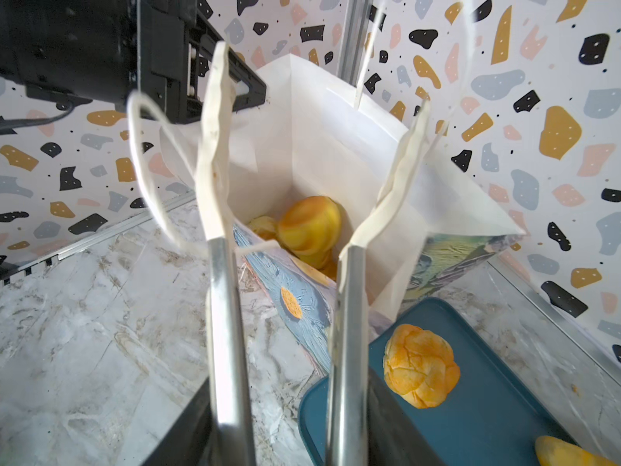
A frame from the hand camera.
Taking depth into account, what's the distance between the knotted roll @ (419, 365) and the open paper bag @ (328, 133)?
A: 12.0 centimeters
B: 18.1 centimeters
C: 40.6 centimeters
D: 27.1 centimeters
D: 27.1 centimeters
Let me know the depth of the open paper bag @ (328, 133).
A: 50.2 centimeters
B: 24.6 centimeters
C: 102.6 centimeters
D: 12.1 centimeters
B: 24.6 centimeters
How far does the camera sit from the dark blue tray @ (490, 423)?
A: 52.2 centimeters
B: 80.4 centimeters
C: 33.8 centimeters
C: 33.8 centimeters
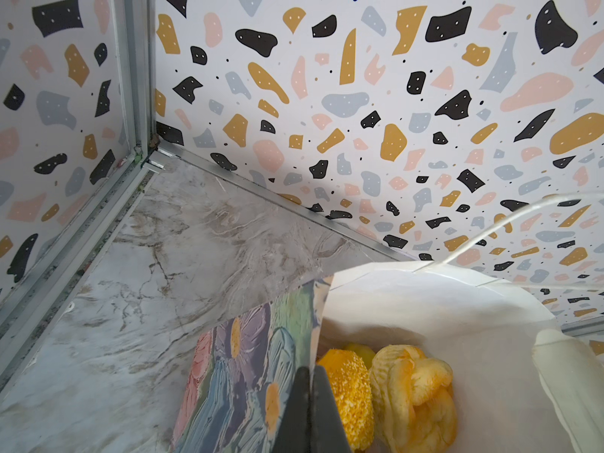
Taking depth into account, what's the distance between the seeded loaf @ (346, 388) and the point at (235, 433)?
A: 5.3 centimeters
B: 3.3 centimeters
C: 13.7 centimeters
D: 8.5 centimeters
D: 8.5 centimeters
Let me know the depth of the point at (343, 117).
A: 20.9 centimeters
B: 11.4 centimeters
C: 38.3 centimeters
C: 38.3 centimeters
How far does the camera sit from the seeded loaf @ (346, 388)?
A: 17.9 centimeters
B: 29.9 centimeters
A: 17.9 centimeters
